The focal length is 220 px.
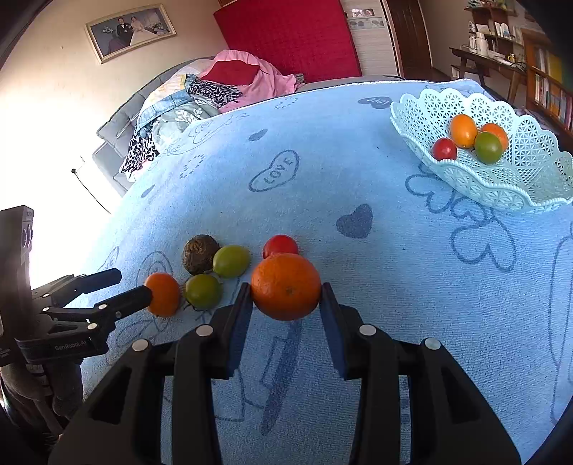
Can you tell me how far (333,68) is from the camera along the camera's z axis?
88.18 inches

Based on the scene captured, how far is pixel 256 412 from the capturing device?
109 mm

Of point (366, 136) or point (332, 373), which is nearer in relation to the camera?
point (332, 373)

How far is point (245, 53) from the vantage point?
1622mm

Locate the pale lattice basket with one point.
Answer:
[509, 186]

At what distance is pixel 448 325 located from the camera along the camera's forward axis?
0.10 meters

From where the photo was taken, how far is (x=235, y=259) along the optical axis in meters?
0.17

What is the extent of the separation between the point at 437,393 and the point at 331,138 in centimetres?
28.9

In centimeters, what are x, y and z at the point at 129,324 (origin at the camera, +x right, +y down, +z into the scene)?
(-17.0, 9.9, 18.3)

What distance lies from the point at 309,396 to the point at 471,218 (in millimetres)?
181

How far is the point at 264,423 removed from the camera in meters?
0.10

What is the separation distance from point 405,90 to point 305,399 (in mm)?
494

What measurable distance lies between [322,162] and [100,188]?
1.86m

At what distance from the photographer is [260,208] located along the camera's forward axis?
0.23 metres

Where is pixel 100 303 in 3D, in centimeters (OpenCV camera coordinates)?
(-13.6, 5.1, 11.5)

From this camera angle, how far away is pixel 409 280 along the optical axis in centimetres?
13.1
